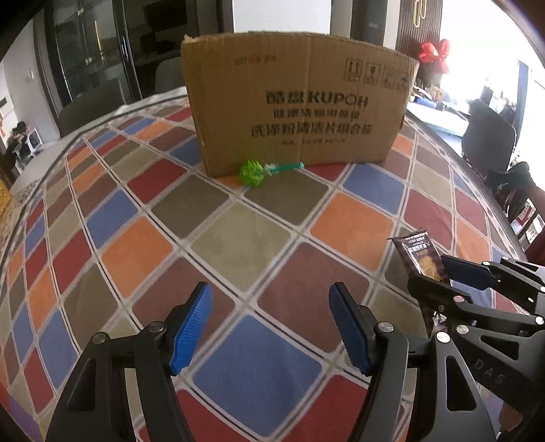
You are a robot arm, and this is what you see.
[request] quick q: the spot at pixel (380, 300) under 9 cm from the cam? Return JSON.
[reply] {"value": false}
